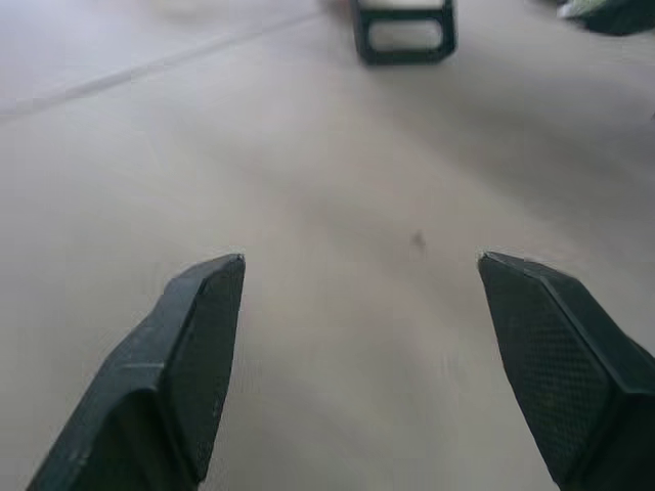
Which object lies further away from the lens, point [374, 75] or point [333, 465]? Point [374, 75]
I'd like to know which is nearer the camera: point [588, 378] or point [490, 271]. Point [588, 378]
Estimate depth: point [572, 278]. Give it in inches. 2.9 in
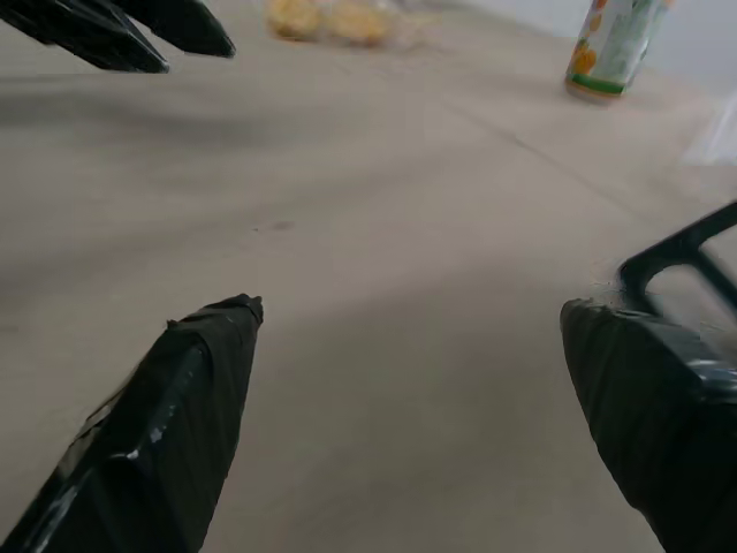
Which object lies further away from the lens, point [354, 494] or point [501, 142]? Point [501, 142]
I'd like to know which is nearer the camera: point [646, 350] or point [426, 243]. Point [646, 350]
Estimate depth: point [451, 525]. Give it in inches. 3.8 in
